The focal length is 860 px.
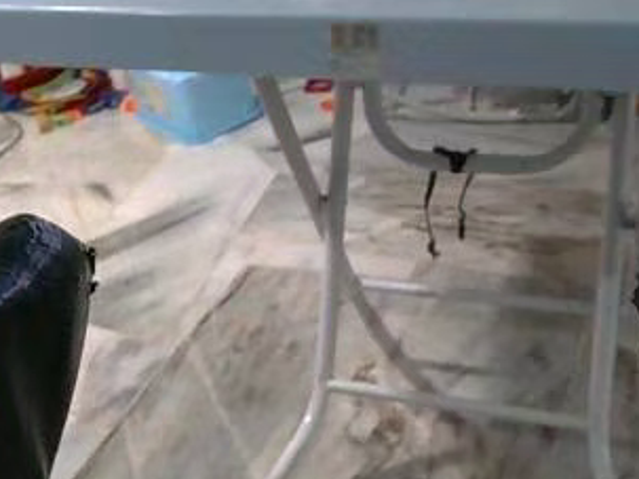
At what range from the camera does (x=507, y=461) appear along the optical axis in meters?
1.122

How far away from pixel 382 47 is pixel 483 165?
1.686 feet

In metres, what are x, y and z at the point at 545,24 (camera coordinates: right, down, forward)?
(0.122, -0.116, 0.467)

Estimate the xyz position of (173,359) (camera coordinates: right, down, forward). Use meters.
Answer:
(-0.237, 0.196, 1.378)

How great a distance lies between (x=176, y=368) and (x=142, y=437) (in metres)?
0.145

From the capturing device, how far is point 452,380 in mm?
1251

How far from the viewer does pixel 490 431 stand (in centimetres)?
116.7

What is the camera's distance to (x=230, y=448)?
3.951 feet

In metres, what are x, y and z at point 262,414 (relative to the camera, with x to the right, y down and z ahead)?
(-0.084, 0.258, 1.251)

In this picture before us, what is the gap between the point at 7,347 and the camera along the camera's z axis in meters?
0.075

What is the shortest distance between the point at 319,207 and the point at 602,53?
24.74 inches

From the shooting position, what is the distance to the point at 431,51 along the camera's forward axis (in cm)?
49.5

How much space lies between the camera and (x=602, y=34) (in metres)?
0.459

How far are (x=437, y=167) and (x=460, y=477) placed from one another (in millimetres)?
407

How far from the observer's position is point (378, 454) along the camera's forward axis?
116.1 centimetres

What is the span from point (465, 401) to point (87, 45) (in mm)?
681

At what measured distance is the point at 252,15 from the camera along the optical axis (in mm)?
527

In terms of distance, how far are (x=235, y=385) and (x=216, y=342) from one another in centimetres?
11.0
